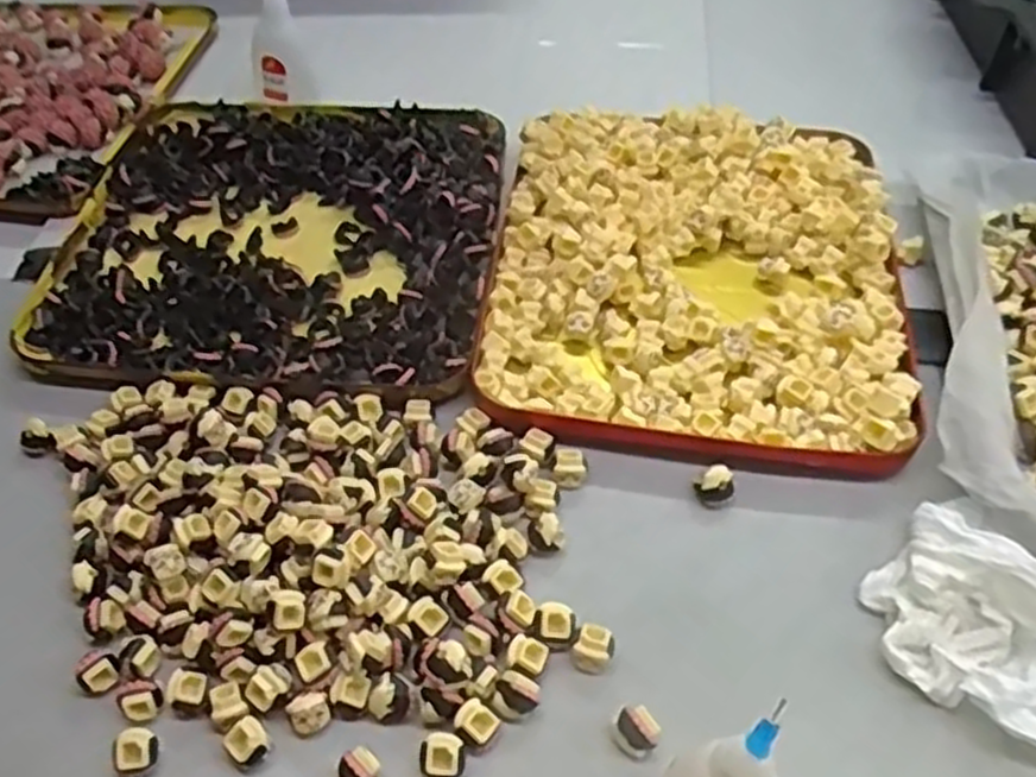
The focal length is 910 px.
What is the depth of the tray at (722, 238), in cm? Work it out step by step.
Edge pixels: (475, 350), (914, 350)
True size ≈ 22.7 cm
Apparent size = 914 − 475 = 439 px
Distance = focal length × true size / apparent size = 910 × 22.7 / 439 = 47.1 cm
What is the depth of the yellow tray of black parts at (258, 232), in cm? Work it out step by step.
Edge pixels: (50, 260), (487, 282)
True size ≈ 24.9 cm
Apparent size = √((487 − 50)² + (282 − 260)²) = 438 px
Distance = focal length × true size / apparent size = 910 × 24.9 / 438 = 51.7 cm
